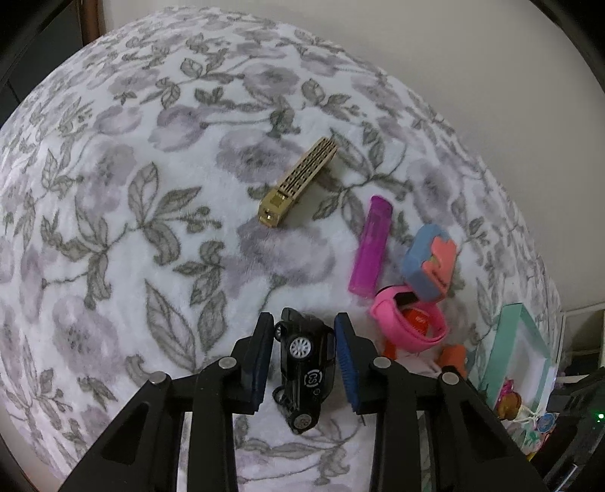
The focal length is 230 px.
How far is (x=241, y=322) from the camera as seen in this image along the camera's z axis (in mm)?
133

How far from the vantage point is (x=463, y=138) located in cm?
26.2

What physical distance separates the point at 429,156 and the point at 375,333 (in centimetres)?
20.5

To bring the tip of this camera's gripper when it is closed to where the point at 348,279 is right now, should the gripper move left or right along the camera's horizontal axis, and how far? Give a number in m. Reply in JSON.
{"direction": "right", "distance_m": 0.032}

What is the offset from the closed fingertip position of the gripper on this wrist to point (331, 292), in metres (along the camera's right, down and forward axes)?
(0.020, -0.013, 0.021)

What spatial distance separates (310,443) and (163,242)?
0.17m

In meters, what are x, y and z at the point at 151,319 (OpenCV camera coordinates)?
(-0.092, 0.036, 0.118)

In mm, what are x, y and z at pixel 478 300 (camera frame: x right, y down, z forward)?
(186, 42, 190)

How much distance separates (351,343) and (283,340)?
0.101ft

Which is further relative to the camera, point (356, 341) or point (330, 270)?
point (330, 270)

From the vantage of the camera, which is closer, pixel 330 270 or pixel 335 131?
pixel 330 270

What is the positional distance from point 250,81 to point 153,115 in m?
0.10

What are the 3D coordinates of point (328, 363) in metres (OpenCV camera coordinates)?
(0.013, 0.051, 0.106)

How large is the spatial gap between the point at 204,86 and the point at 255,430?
11.53 inches

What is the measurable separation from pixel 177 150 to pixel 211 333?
0.14 m

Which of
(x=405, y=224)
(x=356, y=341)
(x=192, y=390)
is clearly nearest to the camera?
(x=192, y=390)

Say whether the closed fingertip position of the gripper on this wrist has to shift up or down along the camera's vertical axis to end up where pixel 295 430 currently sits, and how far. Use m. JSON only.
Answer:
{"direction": "down", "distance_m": 0.053}

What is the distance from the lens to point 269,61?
197mm

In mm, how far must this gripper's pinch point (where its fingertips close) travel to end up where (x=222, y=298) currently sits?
49

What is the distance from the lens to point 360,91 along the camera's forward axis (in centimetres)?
21.8

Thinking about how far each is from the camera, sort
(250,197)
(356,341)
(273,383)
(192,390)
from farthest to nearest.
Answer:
(250,197) > (273,383) > (356,341) > (192,390)

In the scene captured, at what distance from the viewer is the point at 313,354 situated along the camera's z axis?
3.95 inches

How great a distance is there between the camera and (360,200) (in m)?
0.18

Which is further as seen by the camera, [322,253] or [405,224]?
[405,224]

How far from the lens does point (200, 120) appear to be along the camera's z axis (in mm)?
157

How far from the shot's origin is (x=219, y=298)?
13.3 centimetres

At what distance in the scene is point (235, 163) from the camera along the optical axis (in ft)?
0.51
